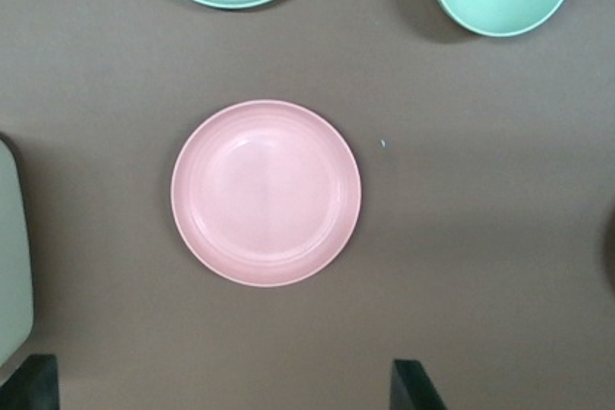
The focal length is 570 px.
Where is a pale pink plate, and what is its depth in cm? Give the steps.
Pixel: (267, 193)
Endpoints: (171, 194), (362, 194)
Apparent size = 362 - 171 = 191 px
Real size ~ 20.4 cm
Distance = focal length * real size / apparent size = 570 * 20.4 / 191 = 60.9 cm
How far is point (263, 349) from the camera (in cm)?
64.5
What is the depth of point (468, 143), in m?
0.61
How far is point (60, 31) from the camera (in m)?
0.59
